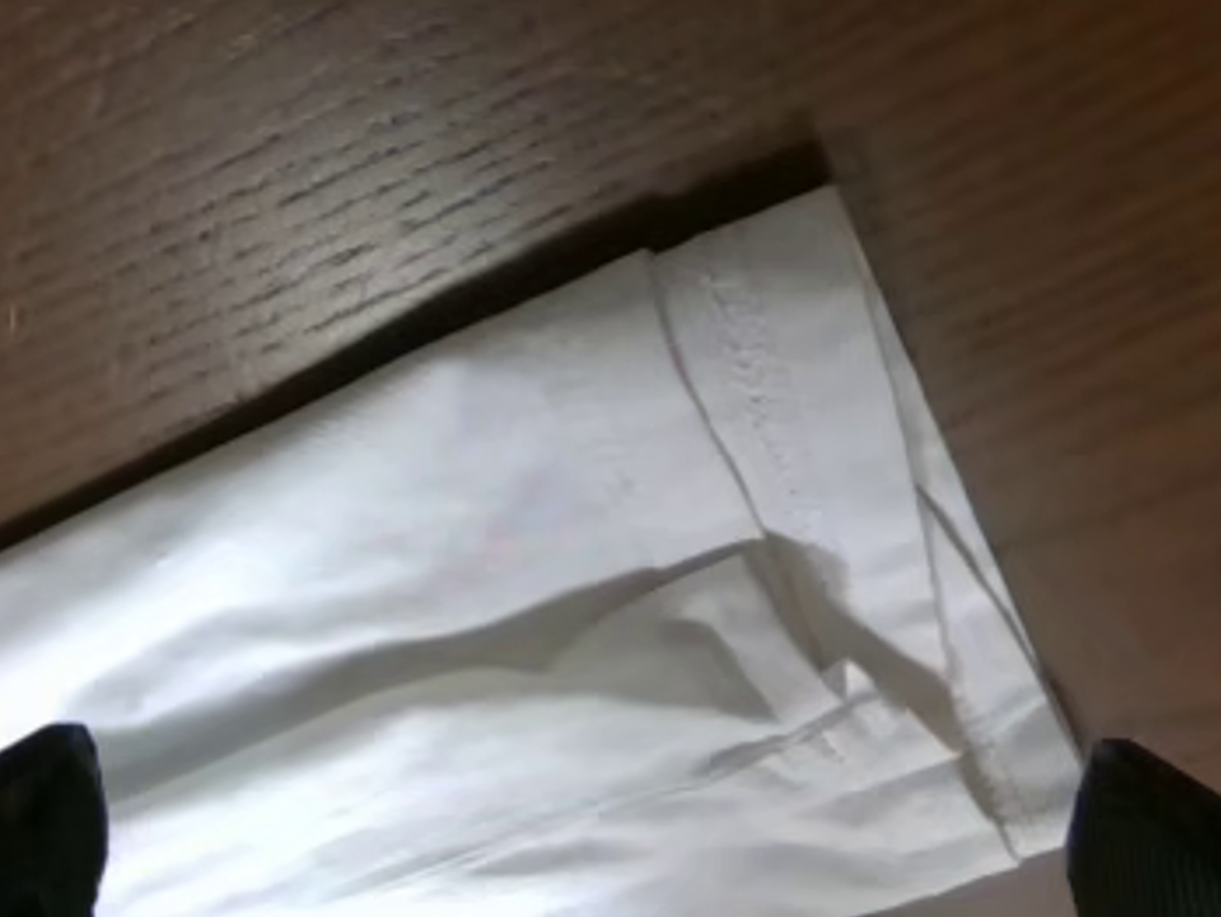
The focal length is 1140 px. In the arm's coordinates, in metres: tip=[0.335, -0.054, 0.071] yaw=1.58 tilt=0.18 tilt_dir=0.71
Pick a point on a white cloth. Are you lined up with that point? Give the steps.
White cloth: at (540, 670)
Spot straight below the gripper: (526, 349)
Offset right in the picture: about 0.001 m
Offset up in the picture: about -0.069 m
Picture right, in the arm's axes = (cos(yaw), sin(yaw)) = (cos(1.58), sin(1.58)) = (-0.009, 1.000)
Picture up, in the arm's axes = (-sin(yaw), cos(yaw)) = (-1.000, -0.009)
Move = offset right * picture right + offset up * picture up = 0.001 * (-0.009, 1.000) + (-0.069) * (-1.000, -0.009) = (0.069, 0.002) m
New position = tip + move = (0.335, -0.054) + (0.069, 0.002) = (0.404, -0.052) m
Length of the move = sqrt(0.069^2 + 0.002^2) = 0.069 m
Lined up (within 0.02 m)? 0.069 >= 0.02, so no
